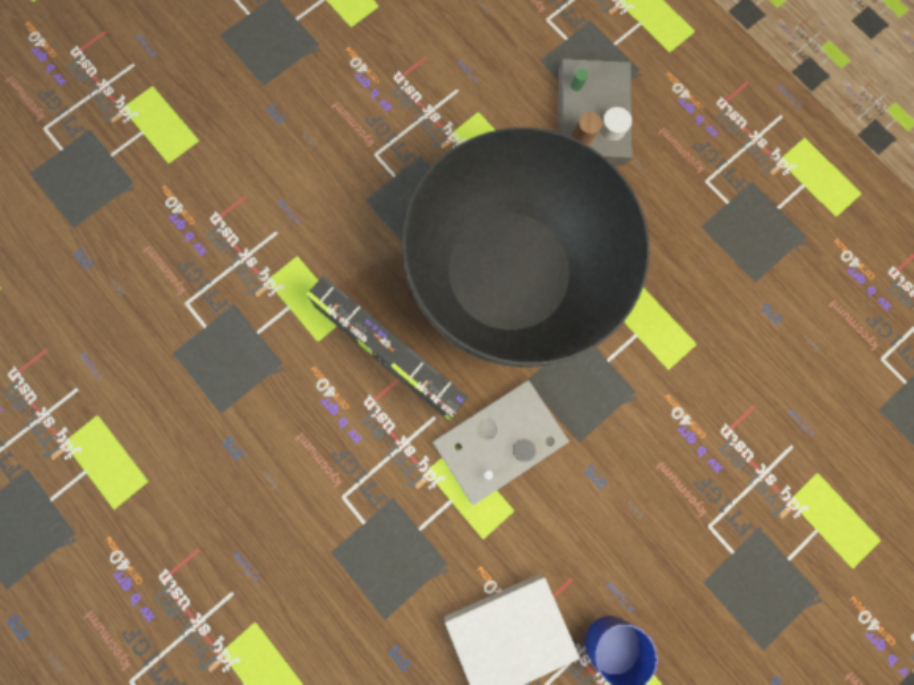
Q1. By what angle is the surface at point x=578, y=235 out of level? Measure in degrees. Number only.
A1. 46

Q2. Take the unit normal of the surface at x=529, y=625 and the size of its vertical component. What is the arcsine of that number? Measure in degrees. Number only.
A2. 90

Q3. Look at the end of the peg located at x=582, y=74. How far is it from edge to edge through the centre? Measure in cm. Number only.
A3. 1.5

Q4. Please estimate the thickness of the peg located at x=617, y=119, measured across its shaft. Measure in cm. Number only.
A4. 3.2

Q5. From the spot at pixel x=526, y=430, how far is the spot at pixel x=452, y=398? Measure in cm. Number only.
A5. 11.0

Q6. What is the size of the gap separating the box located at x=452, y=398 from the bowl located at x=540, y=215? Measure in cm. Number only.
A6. 3.2

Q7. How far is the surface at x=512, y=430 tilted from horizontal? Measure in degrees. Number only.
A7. 1

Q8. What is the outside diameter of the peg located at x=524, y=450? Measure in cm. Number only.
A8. 2.5

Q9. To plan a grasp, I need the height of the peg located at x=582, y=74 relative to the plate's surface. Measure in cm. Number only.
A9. 2.6

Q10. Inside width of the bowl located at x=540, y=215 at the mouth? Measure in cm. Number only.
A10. 24.8

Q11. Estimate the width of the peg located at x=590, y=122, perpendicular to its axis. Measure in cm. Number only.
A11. 2.7

